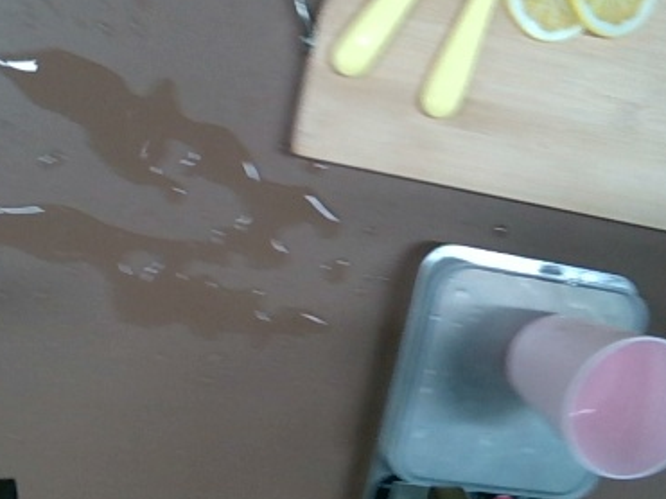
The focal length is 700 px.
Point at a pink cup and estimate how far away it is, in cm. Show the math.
Location: (623, 395)
Edge pixels: (586, 466), (619, 331)
Apparent size = √((619 − 586)² + (466 − 331)²) = 139 px
Real size ≈ 7.0 cm
Distance = focal length × real size ÷ apparent size = 700 × 7.0 ÷ 139 = 35.3 cm
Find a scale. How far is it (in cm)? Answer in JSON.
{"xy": [460, 428], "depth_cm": 43.4}
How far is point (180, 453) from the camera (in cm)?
45.9
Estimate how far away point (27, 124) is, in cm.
40.6
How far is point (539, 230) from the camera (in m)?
0.45
